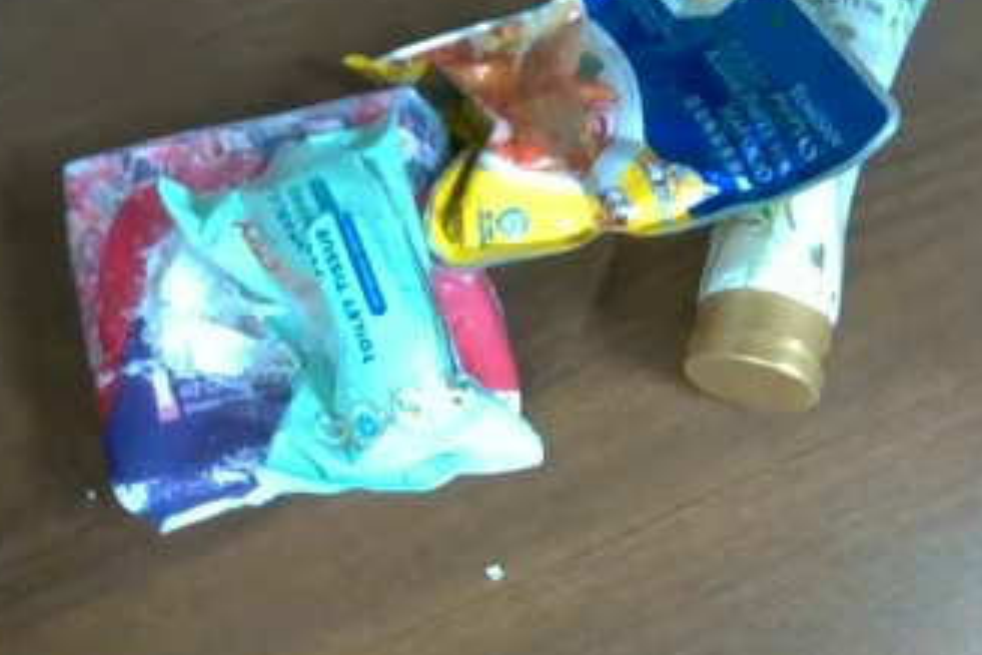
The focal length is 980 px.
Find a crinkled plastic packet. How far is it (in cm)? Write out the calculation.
Position in the image: (668, 94)
Edges: (435, 187), (812, 15)
Size in the image = √((812 − 435)² + (187 − 15)²) = 414 px
Actual size ≈ 14.7 cm
Depth = focal length × actual size ÷ size in the image = 980 × 14.7 ÷ 414 = 34.8 cm
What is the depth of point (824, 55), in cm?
33.5
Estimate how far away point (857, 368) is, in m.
0.370
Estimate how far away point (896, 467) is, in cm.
36.3
